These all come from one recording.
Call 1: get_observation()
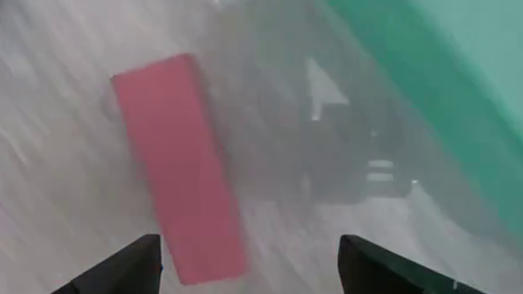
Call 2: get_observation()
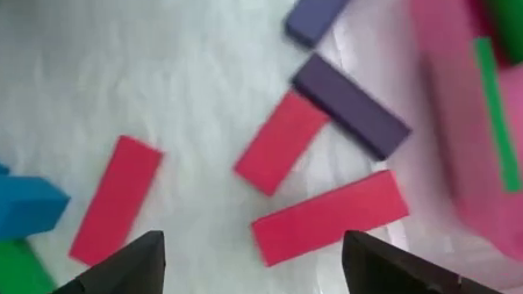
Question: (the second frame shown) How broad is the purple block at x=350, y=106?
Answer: 2.5 centimeters

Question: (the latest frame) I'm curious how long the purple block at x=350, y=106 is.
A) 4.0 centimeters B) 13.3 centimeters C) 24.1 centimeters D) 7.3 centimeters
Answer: D

